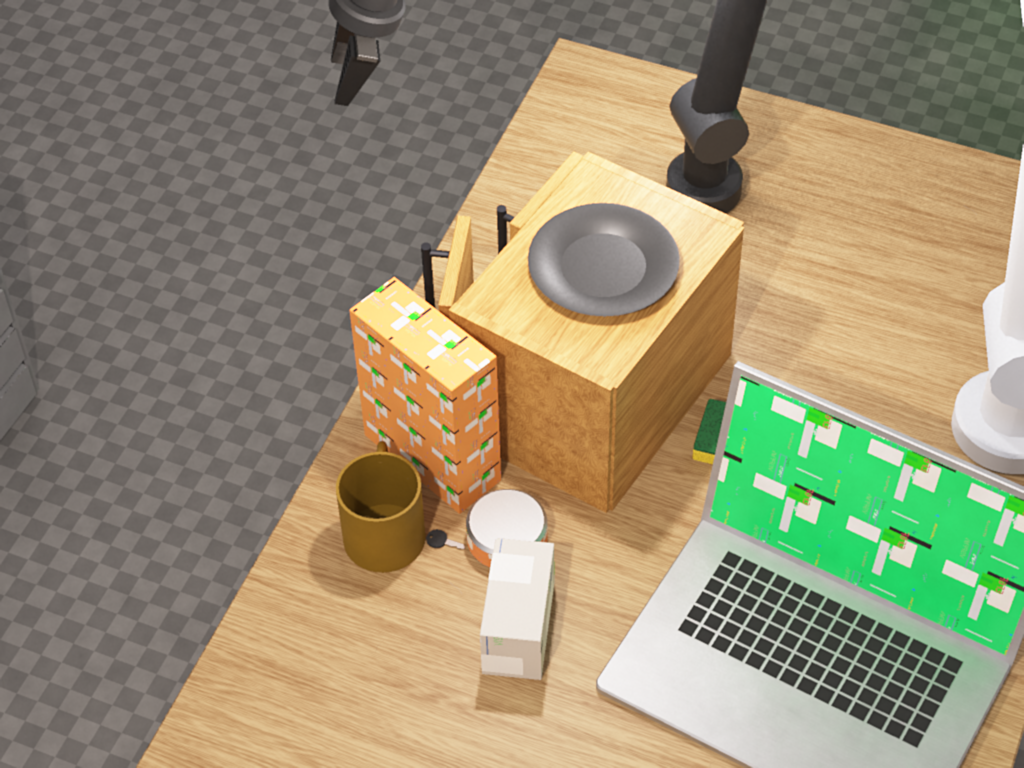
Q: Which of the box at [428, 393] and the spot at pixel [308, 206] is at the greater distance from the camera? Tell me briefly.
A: The spot at pixel [308, 206] lies farther out.
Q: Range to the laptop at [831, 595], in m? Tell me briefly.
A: The camera is 2.13m from the laptop at [831, 595].
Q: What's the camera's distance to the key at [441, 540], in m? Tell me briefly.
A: It's 2.19m away.
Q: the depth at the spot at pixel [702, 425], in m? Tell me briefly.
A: Depth: 2.26m.
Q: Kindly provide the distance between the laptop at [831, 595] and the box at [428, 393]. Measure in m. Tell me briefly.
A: 0.46m or so.
